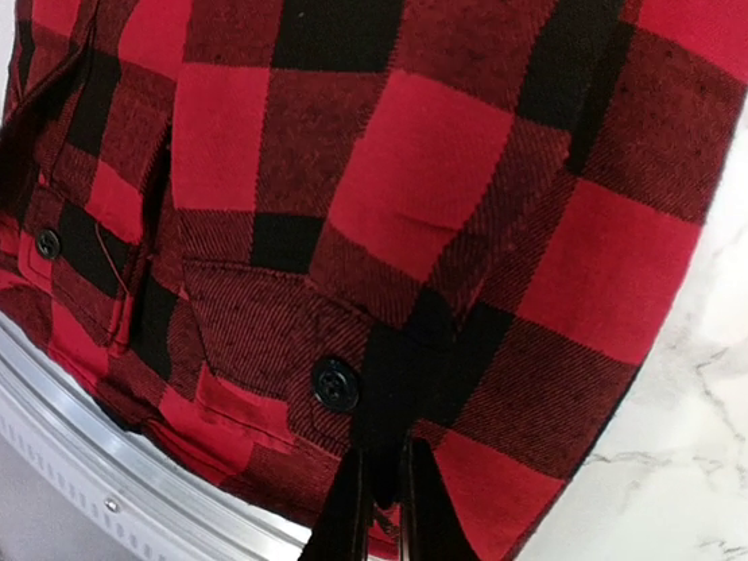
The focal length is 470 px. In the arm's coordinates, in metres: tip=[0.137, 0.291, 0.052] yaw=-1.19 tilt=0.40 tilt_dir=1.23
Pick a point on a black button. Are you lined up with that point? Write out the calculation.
Black button: pixel (333, 379)
Where the gripper would land: (371, 469)
Error right in the image: about -0.010 m
Error up in the image: about 0.017 m
Image right, in the arm's axes = (cos(yaw), sin(yaw)) = (cos(-1.19), sin(-1.19)) = (0.372, -0.928)
Image up, in the arm's axes = (-sin(yaw), cos(yaw)) = (0.928, 0.372)
Move = error right * image right + error up * image up = -0.010 * (0.372, -0.928) + 0.017 * (0.928, 0.372) = (0.012, 0.016) m
Target = tip + move = (0.137, 0.291) + (0.012, 0.016) = (0.149, 0.307) m
Distance to move = sqrt(0.012^2 + 0.016^2) = 0.02000 m
Lined up (within 0.02 m)? 0.02000 >= 0.02, so no
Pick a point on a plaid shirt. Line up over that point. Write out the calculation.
Plaid shirt: pixel (414, 149)
Where the gripper would land: (371, 469)
Error right in the image: about 0.007 m
Error up in the image: about 0.067 m
Image right, in the arm's axes = (cos(yaw), sin(yaw)) = (cos(-1.19), sin(-1.19)) = (0.372, -0.928)
Image up, in the arm's axes = (-sin(yaw), cos(yaw)) = (0.928, 0.372)
Move = error right * image right + error up * image up = 0.007 * (0.372, -0.928) + 0.067 * (0.928, 0.372) = (0.065, 0.018) m
Target = tip + move = (0.137, 0.291) + (0.065, 0.018) = (0.202, 0.309) m
Distance to move = sqrt(0.065^2 + 0.018^2) = 0.067 m
Lined up already (within 0.02 m)? 0.067 >= 0.02, so no
